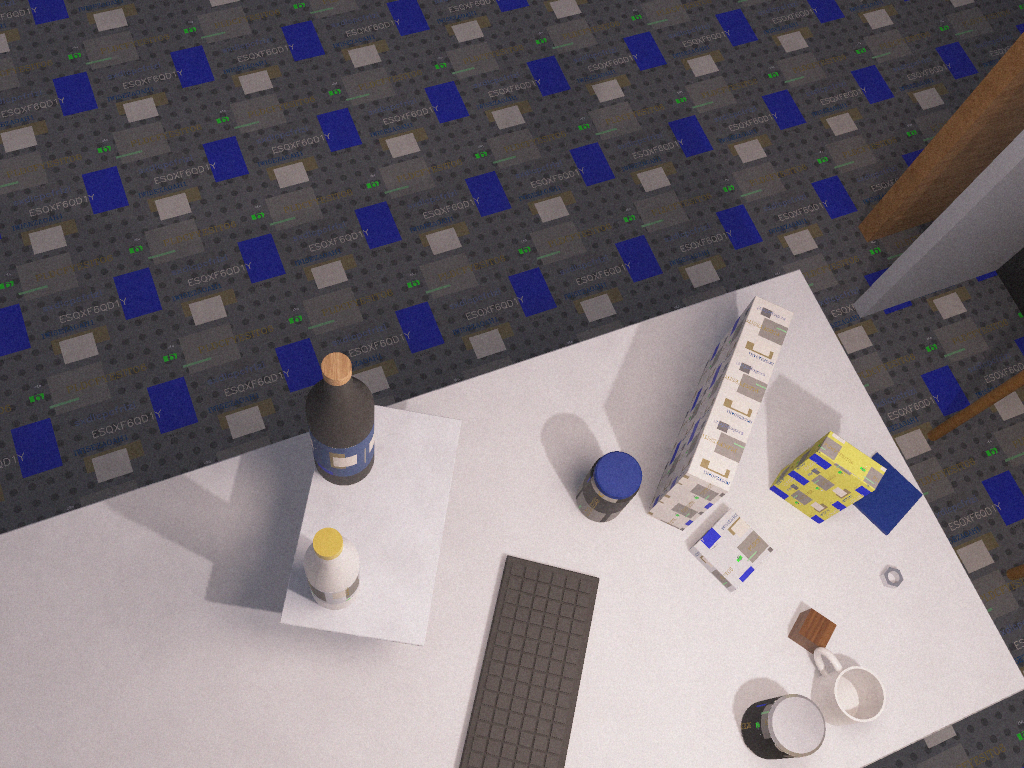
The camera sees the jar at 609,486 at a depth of 1.31 m.
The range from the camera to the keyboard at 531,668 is 1.33 m.
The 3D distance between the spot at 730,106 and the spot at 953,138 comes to 0.71 m.
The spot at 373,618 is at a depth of 1.23 m.
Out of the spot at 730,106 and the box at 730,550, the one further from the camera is the spot at 730,106.
